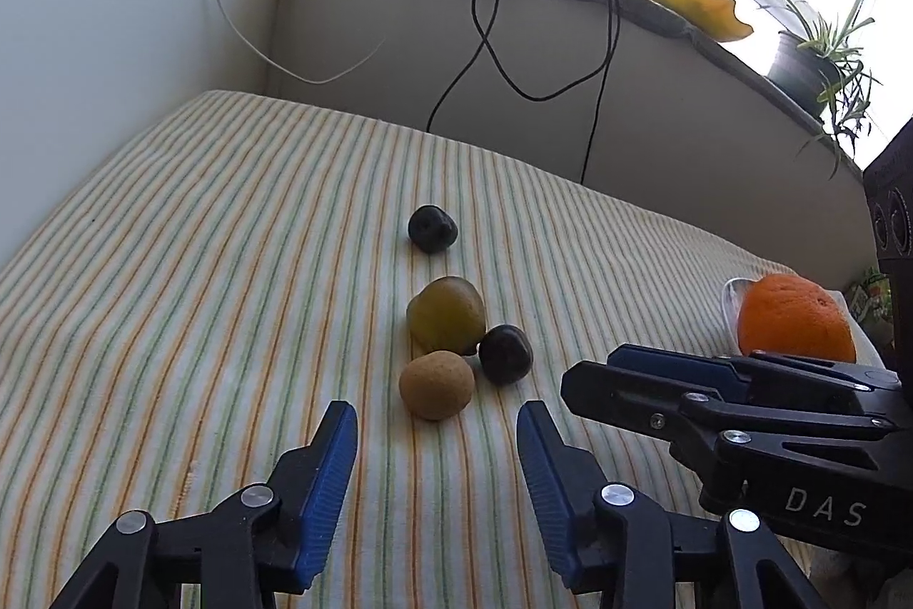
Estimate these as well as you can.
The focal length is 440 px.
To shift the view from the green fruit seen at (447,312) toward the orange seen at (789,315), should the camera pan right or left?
right
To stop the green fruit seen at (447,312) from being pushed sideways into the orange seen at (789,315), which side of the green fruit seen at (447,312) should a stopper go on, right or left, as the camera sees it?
right
